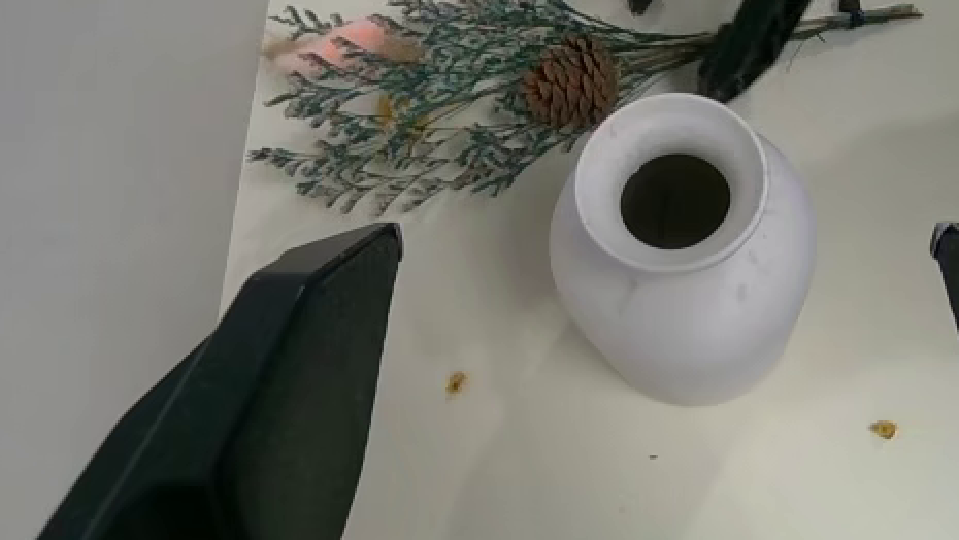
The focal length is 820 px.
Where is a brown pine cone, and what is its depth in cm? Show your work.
Pixel: (570, 91)
Endpoints: (524, 82), (617, 82)
Span in pixels = 617 - 524 = 93 px
Physical span ≈ 3.7 cm
Depth = focal length * physical span / span in pixels = 820 * 3.7 / 93 = 32.6 cm
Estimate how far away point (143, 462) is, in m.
0.059
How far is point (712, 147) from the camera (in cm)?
20.0
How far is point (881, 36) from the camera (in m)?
0.343
